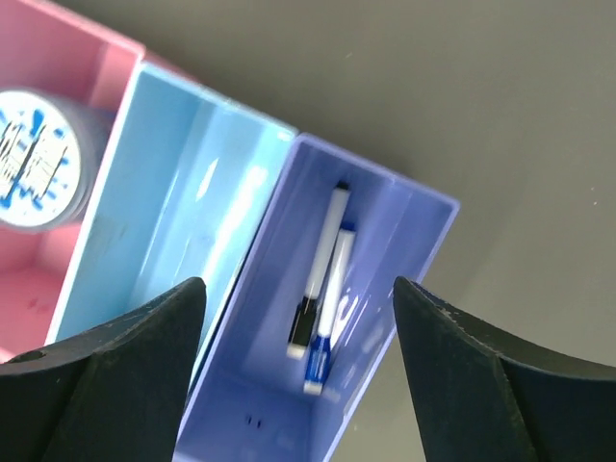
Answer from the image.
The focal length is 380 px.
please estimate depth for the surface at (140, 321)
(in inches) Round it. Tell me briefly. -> Its depth is about 4 inches.
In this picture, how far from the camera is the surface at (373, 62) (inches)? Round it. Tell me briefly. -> Close to 8 inches.
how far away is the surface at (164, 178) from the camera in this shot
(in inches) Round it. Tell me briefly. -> That's 9 inches.
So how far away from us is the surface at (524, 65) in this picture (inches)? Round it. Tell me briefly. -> Looks like 8 inches.
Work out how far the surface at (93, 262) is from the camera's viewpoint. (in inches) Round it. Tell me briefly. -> It's about 7 inches away.
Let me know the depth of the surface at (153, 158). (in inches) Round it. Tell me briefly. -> It's about 8 inches away.
